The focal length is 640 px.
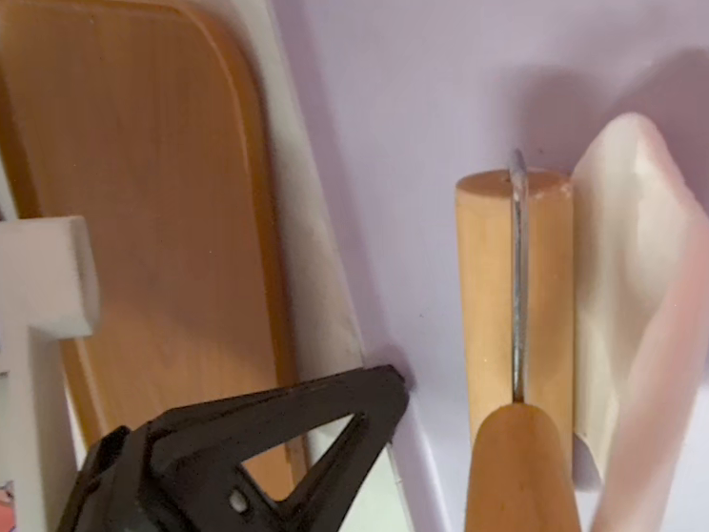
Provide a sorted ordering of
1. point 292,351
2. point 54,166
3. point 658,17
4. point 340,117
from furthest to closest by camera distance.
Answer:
point 54,166 → point 292,351 → point 340,117 → point 658,17

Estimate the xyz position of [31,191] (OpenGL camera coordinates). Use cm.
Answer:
(-17.4, 3.8, -44.3)

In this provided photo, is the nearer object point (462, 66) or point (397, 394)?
point (462, 66)

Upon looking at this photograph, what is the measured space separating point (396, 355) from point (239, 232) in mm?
92

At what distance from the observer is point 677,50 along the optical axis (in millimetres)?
140

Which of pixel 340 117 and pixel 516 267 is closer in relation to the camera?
pixel 516 267

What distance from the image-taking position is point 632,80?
0.150 meters

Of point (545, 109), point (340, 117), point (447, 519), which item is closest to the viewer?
point (545, 109)

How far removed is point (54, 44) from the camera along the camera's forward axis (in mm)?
370

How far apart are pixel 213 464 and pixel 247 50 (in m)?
0.141

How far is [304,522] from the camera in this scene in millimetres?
235

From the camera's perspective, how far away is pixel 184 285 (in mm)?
351

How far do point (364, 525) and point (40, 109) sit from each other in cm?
26.7

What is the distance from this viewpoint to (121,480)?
0.215 m

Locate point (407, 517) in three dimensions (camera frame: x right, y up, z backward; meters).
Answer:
(0.022, -0.095, -0.259)

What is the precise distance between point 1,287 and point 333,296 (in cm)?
10.4

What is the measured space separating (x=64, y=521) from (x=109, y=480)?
0.014 metres

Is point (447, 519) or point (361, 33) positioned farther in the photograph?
point (447, 519)

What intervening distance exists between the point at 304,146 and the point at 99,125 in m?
0.149

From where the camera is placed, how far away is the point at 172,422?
0.230 metres

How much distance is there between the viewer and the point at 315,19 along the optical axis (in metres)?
0.234

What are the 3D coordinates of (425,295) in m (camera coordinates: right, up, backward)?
(0.026, -0.010, -0.230)

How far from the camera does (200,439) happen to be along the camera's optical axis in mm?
224
